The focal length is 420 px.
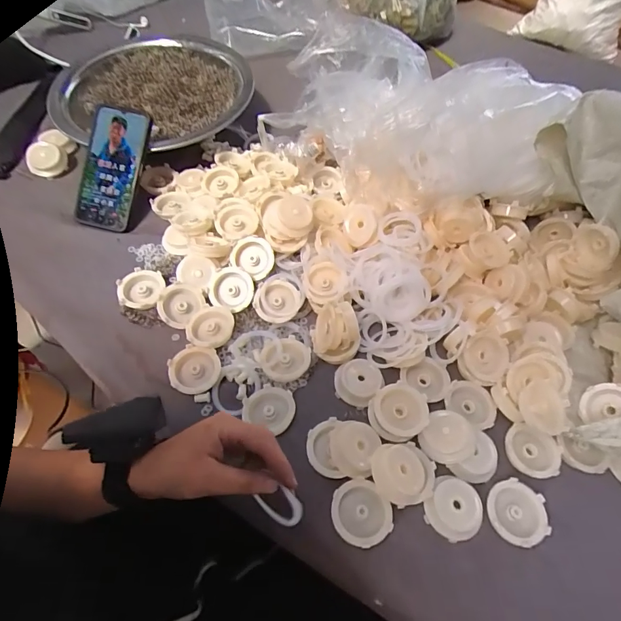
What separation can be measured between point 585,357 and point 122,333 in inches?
21.59

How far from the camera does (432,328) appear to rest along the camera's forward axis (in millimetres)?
469

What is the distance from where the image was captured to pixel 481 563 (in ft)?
1.222

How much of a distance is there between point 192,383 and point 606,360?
0.476 m

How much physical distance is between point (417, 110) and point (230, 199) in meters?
0.267

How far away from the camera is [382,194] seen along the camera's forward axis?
542mm

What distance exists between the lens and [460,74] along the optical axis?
56.8 centimetres

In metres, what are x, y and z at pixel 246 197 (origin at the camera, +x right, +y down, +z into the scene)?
(-0.089, -0.157, 0.577)

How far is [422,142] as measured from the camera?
1.552 feet

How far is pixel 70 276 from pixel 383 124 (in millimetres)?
444

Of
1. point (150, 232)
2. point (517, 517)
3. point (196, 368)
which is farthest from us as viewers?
point (150, 232)

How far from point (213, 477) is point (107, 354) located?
0.242 meters

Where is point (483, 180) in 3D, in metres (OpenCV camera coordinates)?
(0.213, -0.160, 0.512)

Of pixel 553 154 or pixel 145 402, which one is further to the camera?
pixel 553 154

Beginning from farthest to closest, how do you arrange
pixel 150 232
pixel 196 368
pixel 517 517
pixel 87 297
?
pixel 150 232 > pixel 87 297 > pixel 196 368 > pixel 517 517

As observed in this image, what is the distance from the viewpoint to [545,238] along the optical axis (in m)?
0.580

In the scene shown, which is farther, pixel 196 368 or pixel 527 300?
pixel 527 300

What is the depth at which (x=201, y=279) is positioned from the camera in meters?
0.500

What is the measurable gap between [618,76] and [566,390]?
939mm

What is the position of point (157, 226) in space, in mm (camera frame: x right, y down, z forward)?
(-212, -117, 578)

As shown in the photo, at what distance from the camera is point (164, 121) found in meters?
0.643

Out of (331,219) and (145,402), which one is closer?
(145,402)

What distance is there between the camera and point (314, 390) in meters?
0.453
